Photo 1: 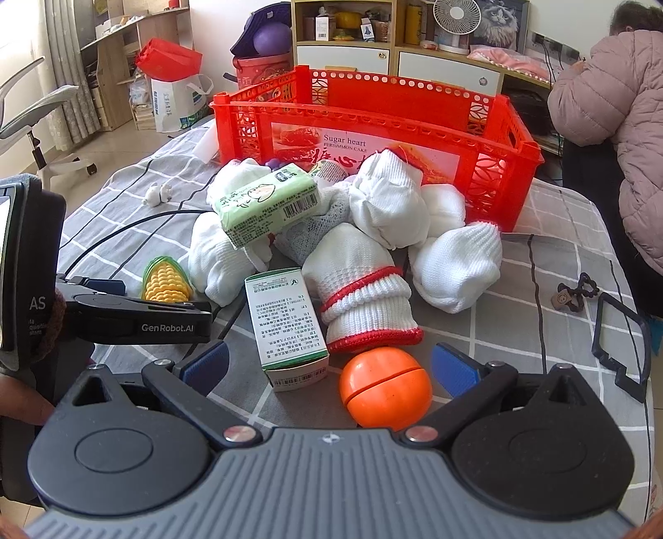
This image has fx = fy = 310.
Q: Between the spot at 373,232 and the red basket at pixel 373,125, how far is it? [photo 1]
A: about 13.7 cm
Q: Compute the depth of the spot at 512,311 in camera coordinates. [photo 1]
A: about 25.1 cm
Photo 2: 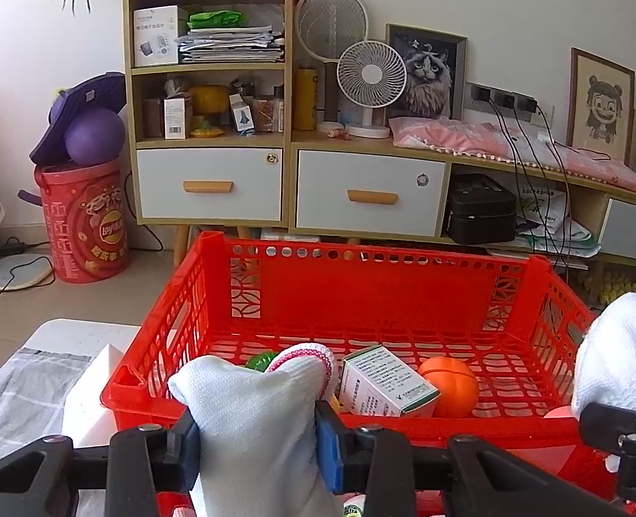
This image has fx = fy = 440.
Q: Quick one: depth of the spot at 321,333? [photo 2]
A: about 45.8 cm
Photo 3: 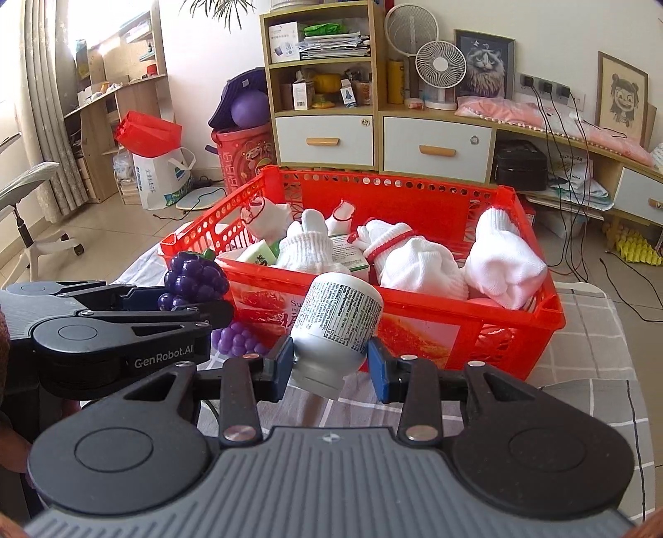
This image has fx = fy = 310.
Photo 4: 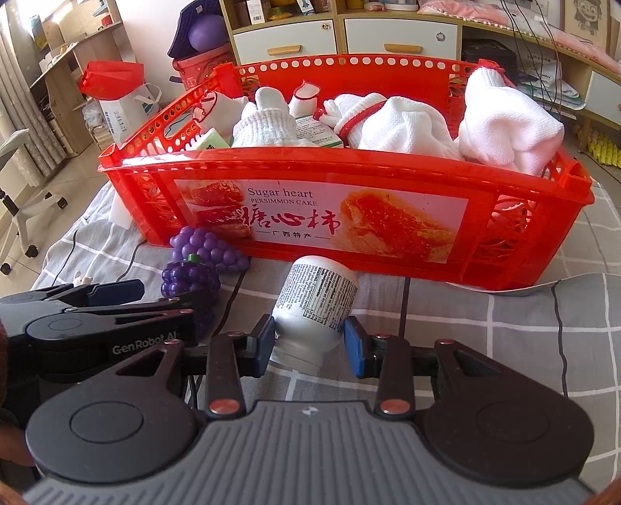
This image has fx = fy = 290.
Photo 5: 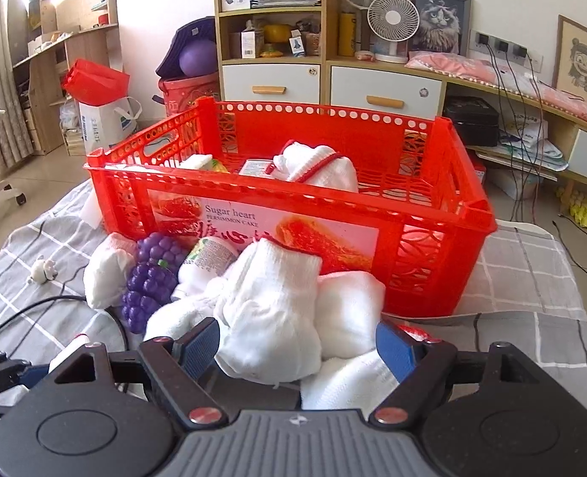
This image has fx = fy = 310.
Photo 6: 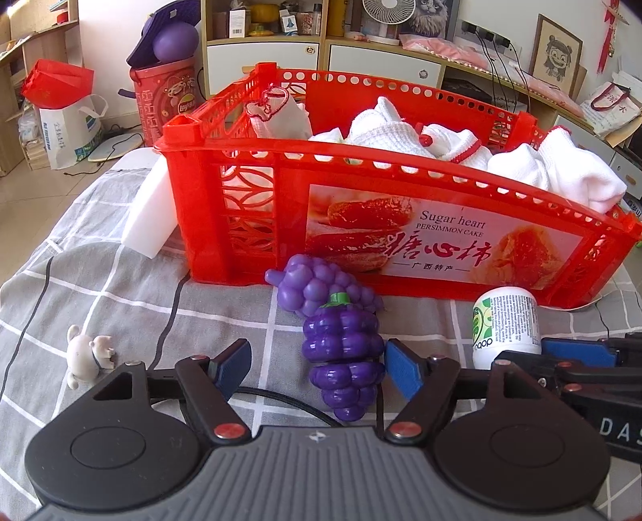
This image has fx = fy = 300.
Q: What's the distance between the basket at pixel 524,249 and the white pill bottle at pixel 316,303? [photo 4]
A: about 15.1 cm
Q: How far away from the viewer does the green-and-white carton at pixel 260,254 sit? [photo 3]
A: about 31.2 cm
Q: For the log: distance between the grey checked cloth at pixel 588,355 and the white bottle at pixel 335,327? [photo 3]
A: about 34.1 cm
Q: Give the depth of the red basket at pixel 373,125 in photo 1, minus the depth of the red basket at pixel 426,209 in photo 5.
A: 9.0 cm
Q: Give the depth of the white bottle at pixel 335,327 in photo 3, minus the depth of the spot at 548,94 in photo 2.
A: -108.2 cm
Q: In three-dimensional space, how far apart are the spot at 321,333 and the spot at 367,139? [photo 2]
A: about 78.9 cm
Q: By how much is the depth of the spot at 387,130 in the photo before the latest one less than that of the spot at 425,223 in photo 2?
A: 68.6 cm
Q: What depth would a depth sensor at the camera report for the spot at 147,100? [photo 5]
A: about 147.8 cm
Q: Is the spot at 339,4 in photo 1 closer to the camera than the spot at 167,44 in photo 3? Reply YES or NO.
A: YES
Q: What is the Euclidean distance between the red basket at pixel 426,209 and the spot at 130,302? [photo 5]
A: about 24.2 cm
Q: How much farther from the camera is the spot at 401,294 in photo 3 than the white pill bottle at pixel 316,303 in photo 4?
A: 8.5 cm
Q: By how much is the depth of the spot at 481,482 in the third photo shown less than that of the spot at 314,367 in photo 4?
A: 10.2 cm
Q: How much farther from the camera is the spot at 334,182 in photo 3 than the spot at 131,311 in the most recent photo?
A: 26.7 cm
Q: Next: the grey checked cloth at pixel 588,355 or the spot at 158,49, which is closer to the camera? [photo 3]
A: the grey checked cloth at pixel 588,355
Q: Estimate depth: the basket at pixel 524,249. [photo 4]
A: about 16.4 cm
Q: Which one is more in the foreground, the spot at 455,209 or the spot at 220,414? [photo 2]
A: the spot at 220,414
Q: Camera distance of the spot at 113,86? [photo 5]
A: about 115.9 cm
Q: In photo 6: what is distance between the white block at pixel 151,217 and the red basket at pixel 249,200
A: about 8.0 cm
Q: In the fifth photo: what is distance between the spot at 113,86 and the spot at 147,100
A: about 32.4 cm
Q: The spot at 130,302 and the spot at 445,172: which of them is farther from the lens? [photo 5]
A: the spot at 445,172
